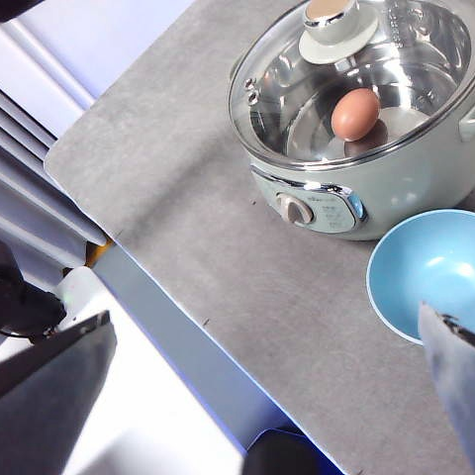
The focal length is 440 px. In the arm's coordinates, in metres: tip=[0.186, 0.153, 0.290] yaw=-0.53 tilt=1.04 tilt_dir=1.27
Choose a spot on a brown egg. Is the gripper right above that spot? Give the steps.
Brown egg: at (355, 113)
Spot straight below the gripper: (400, 471)
Gap right in the picture ≈ 0.020 m (measured in the arm's xy plane; from this camera angle, the point appears left of the landing spot)
Gap up in the picture ≈ 0.298 m
Picture right, in the arm's axes = (cos(yaw), sin(yaw)) = (cos(-0.53), sin(-0.53)) = (0.863, -0.506)
Picture up, in the arm's axes = (-sin(yaw), cos(yaw)) = (0.506, 0.863)
Move = gap right · picture right + gap up · picture up = 0.020 · (0.863, -0.506) + 0.298 · (0.506, 0.863) = (0.168, 0.247) m
New position = tip + move = (0.186, 0.153) + (0.168, 0.247) = (0.354, 0.400) m
Length of the move = √(0.168² + 0.247²) = 0.299 m
Lined up (within 0.02 m)? 0.299 ≥ 0.02, so no
